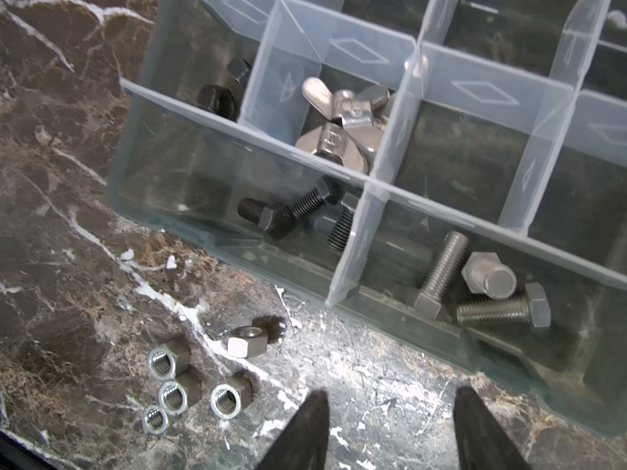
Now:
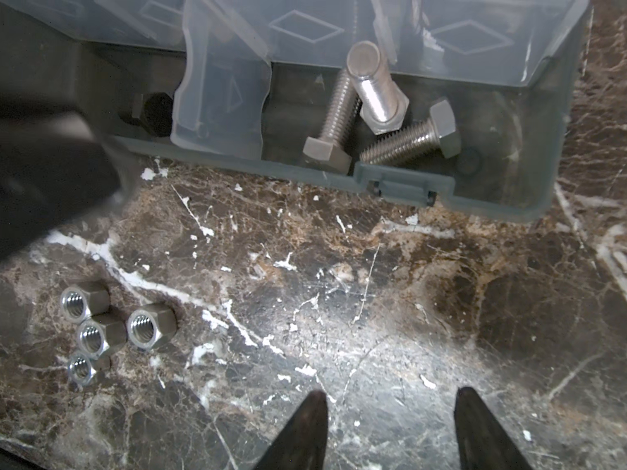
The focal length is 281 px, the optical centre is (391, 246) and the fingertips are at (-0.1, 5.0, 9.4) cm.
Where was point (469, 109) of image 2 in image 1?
[550, 284]
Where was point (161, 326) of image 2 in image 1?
[242, 403]
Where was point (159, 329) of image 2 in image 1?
[241, 406]
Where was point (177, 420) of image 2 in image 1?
out of view
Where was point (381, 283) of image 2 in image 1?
[448, 408]
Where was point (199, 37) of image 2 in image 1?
[362, 222]
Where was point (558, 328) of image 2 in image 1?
out of view
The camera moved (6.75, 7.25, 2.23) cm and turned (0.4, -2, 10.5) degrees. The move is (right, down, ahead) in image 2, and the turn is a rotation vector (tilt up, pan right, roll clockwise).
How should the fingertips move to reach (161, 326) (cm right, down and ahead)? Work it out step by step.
In image 1: (242, 403)
Lens distortion: small
Without the rotation = (242, 403) rotated by (-0.4, 2, -10.5) degrees = (284, 426)
Shift in x = 284 - 161 = 123 px
Pixels from centre = 284 - 391 = -107 px
Depth = (focal length * move right - pixels from centre * move ahead) / shift = (281 * 6.75 - (-107) * 2.23) / 123 = (1896.75 - (-238.61)) / 123 = 2135.36 / 123 = 17.4 cm
Right of the camera ~ -14.4 cm
Down from the camera ~ 4.7 cm
Offset = (right, down, depth) - fingertips = (-14.4, 4.7, 17.4) - (-0.1, 5.0, 9.4) = (-14.3, -0.3, 8.0) cm
If I closed now, would that point be between the fingertips? no
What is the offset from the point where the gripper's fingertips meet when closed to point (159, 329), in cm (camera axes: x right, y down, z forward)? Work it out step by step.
In image 1: (241, 406)
Lens distortion: small
Without the rotation = (241, 406) rotated by (-0.4, 2, -10.5) degrees = (284, 430)
Shift in x = 284 - 159 = 125 px
Pixels from centre = 284 - 391 = -107 px
Depth = (focal length * move right - pixels from centre * move ahead) / shift = (281 * 6.75 - (-107) * 2.23) / 125 = (1896.75 - (-238.61)) / 125 = 2135.36 / 125 = 17.1 cm
Right of the camera ~ -14.2 cm
Down from the camera ~ 4.8 cm
Offset = (right, down, depth) - fingertips = (-14.2, 4.8, 17.1) - (-0.1, 5.0, 9.4) = (-14.1, -0.2, 7.7) cm
If I closed now, would that point be between the fingertips? no
